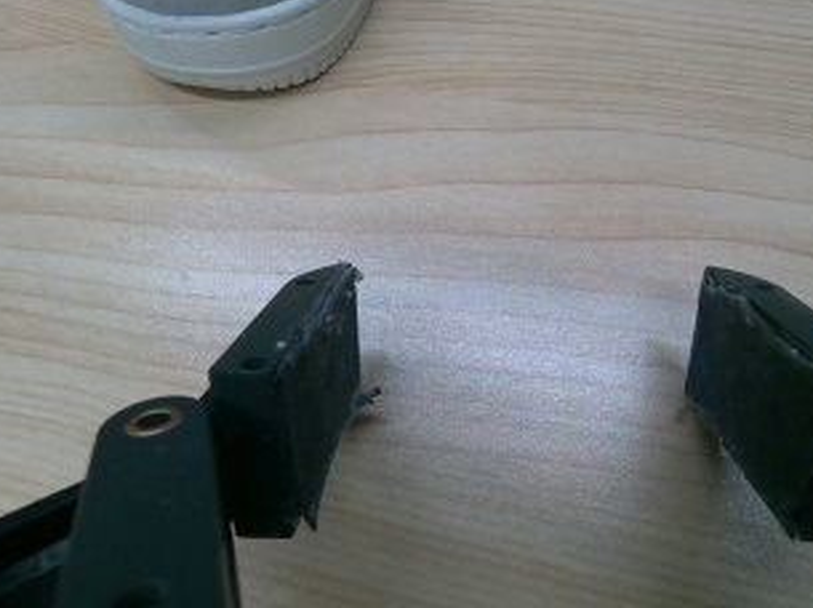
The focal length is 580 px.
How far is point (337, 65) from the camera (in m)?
0.147
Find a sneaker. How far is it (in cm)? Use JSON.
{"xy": [235, 14], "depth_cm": 12.0}
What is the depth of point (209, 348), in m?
0.110
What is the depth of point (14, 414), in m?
0.103
